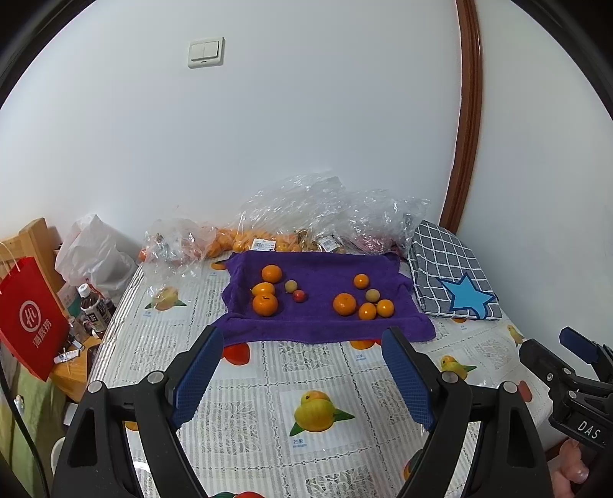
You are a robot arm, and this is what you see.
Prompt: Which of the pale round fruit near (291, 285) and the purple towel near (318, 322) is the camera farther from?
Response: The pale round fruit, I'd say.

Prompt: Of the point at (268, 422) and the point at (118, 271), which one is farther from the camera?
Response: The point at (118, 271), by depth.

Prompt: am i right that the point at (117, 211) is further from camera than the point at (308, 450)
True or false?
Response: true

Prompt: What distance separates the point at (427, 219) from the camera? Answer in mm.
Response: 752 millimeters.

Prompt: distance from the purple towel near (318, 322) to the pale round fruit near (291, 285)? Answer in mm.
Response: Best guess: 116 millimeters.

